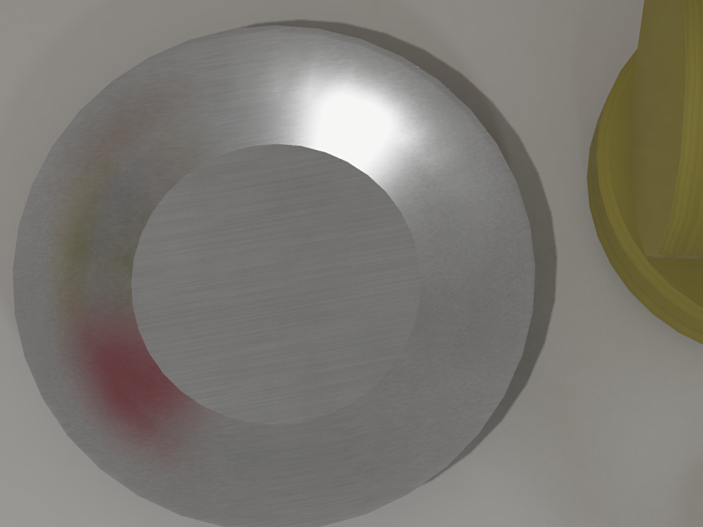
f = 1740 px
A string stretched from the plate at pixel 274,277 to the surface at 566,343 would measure 4.6 inches.
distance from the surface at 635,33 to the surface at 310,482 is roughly 9.1 inches
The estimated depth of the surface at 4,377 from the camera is 26.7 inches.
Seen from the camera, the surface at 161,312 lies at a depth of 26.9 inches.
